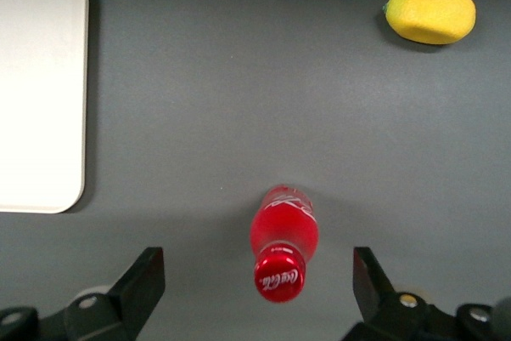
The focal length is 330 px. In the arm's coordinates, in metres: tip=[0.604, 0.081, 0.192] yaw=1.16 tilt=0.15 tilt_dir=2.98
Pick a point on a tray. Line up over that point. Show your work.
Tray: at (34, 88)
Where the gripper would land: (265, 220)
Offset right in the picture ≈ -0.269 m
Offset up in the picture ≈ 0.121 m
Picture right, in the arm's axes = (cos(yaw), sin(yaw)) = (cos(1.16), sin(1.16)) = (0.399, 0.917)
Picture up, in the arm's axes = (-sin(yaw), cos(yaw)) = (-0.917, 0.399)
Move = offset right · picture right + offset up · picture up = -0.269 · (0.399, 0.917) + 0.121 · (-0.917, 0.399) = (-0.218, -0.198) m
Goal = tip + move = (0.604, 0.081) + (-0.218, -0.198) = (0.386, -0.117) m
Distance to move = √((-0.218)² + (-0.198)²) = 0.294 m
Lined up to begin with (within 0.02 m)? 0.294 ≥ 0.02, so no
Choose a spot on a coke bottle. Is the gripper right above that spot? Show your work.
Coke bottle: at (283, 242)
Where the gripper would land: (265, 220)
Offset right in the picture ≈ 0.014 m
Offset up in the picture ≈ -0.003 m
Picture right, in the arm's axes = (cos(yaw), sin(yaw)) = (cos(1.16), sin(1.16)) = (0.399, 0.917)
Picture up, in the arm's axes = (-sin(yaw), cos(yaw)) = (-0.917, 0.399)
Move = offset right · picture right + offset up · picture up = 0.014 · (0.399, 0.917) + (-0.003) · (-0.917, 0.399) = (0.008, 0.012) m
Goal = tip + move = (0.604, 0.081) + (0.008, 0.012) = (0.612, 0.093) m
Distance to move = √(0.008² + 0.012²) = 0.014 m
Lined up (within 0.02 m)? 0.014 < 0.02, so yes
